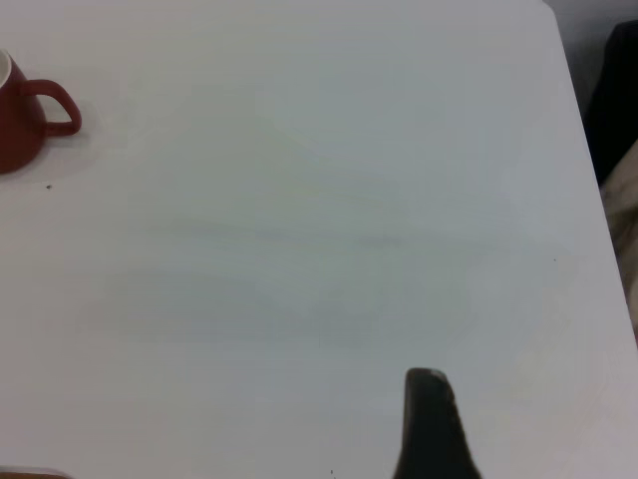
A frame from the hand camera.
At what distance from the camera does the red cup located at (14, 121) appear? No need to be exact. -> 48 centimetres.
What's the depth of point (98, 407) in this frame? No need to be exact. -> 42 centimetres.
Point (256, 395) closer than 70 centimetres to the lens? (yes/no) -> Yes.
